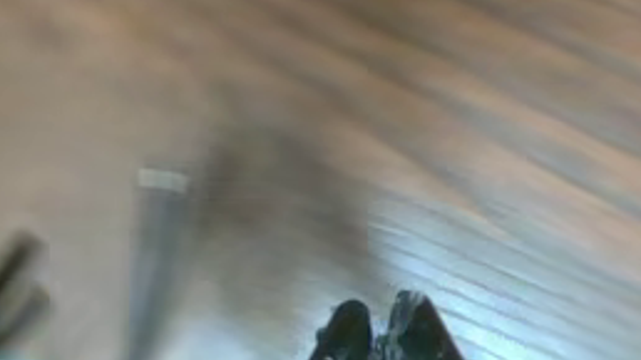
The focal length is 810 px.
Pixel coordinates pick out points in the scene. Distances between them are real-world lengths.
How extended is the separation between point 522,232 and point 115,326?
0.470 feet

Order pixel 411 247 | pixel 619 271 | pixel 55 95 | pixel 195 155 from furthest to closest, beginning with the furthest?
1. pixel 55 95
2. pixel 195 155
3. pixel 411 247
4. pixel 619 271

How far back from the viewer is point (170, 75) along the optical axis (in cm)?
27.1

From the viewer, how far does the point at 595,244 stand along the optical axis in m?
0.217

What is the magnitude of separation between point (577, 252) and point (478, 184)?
0.033 m

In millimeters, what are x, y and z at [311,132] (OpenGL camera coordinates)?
(-2, 15, -250)

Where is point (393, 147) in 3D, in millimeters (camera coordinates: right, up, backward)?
(22, 10, -240)

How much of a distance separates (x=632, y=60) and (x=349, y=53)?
0.270 feet

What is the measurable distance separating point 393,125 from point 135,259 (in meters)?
0.102

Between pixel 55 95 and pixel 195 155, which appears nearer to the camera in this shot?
pixel 195 155

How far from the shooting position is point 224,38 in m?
0.262

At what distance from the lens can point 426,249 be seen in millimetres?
237

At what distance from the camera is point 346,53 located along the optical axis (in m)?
0.244

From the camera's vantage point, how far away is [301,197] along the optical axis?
253 mm

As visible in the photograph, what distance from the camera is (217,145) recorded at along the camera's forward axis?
26.5 cm

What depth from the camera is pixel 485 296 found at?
23.1cm

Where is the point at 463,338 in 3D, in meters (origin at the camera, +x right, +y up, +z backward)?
(0.041, -0.045, -0.234)

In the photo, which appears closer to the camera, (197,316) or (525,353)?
(525,353)

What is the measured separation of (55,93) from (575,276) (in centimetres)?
18.8

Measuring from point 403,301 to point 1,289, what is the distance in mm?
155

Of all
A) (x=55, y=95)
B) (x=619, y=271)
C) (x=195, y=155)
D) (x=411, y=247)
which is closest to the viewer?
(x=619, y=271)

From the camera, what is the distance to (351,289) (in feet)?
0.813

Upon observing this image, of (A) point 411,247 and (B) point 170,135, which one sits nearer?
(A) point 411,247
